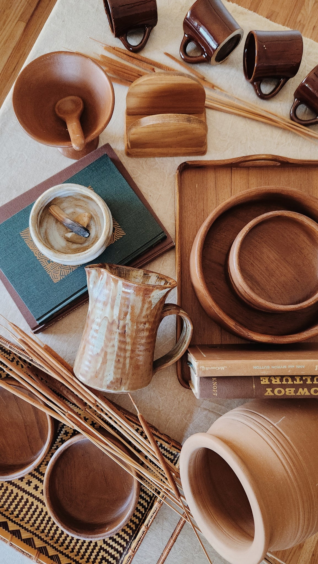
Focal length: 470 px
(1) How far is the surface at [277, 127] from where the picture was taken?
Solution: Estimated at 758 mm.
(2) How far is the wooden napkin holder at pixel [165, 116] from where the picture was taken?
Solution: Estimated at 667 mm.
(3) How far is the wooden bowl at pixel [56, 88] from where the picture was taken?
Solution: Estimated at 688 mm.
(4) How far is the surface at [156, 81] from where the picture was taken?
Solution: Estimated at 682 mm.
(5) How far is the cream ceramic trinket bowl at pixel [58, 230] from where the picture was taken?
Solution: Estimated at 679 mm.
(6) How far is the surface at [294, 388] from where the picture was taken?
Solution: Estimated at 589 mm.
